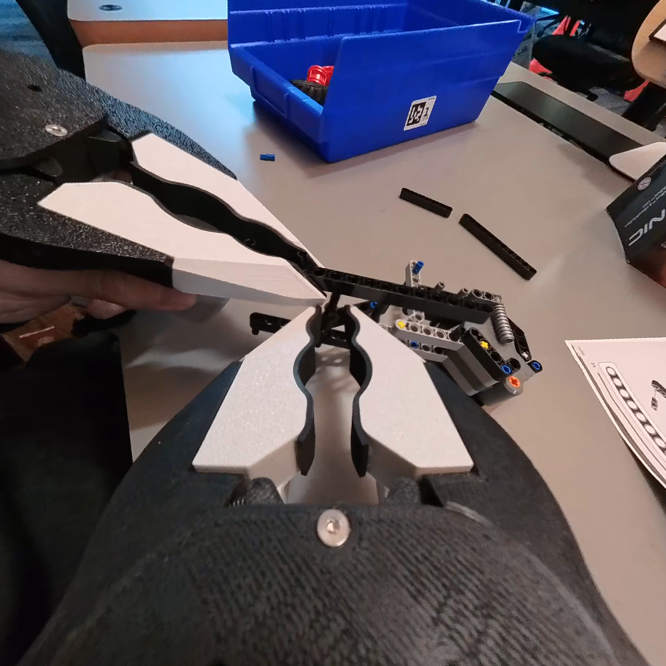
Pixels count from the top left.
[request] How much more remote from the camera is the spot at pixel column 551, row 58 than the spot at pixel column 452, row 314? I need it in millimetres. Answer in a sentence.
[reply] That's about 1478 mm.
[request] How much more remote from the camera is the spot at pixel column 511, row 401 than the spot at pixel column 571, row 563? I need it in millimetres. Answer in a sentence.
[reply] That's about 134 mm.
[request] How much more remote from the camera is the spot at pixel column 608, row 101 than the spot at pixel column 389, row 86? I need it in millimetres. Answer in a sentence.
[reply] That's about 1441 mm.
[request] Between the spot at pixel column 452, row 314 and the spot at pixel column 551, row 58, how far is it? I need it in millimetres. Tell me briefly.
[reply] 2474 mm or so.
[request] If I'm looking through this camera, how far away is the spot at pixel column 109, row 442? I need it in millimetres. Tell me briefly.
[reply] About 152 mm.
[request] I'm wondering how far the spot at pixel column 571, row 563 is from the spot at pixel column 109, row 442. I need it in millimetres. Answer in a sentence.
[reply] The distance is about 195 mm.
